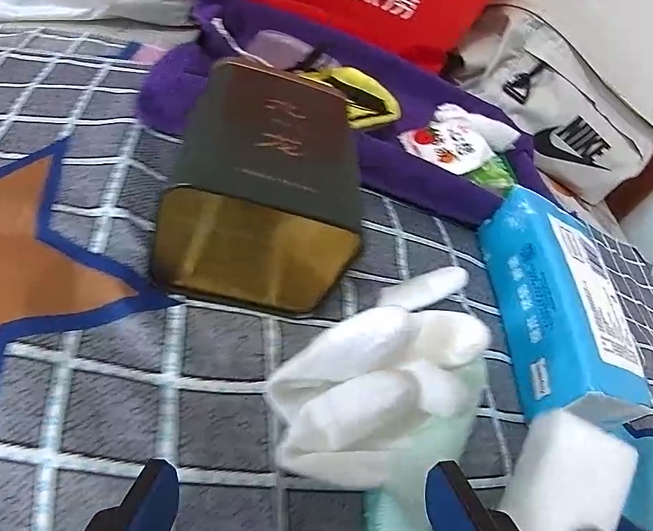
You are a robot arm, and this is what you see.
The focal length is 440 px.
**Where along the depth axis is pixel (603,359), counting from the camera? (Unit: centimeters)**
20.8

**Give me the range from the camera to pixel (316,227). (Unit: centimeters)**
16.1

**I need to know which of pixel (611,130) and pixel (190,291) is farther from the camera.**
pixel (611,130)

